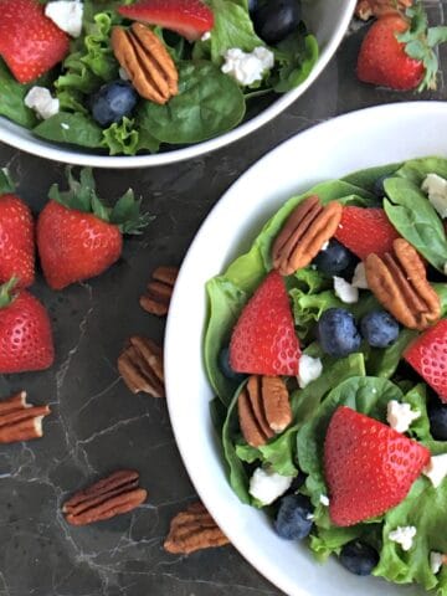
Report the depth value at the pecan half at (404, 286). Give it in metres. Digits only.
0.495

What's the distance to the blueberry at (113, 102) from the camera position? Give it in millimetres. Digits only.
518

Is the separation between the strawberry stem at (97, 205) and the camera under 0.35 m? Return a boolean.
false

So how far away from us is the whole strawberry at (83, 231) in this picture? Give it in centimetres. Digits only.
53.5

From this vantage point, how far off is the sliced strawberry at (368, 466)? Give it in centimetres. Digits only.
48.7

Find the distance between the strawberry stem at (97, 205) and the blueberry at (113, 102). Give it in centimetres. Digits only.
4.0

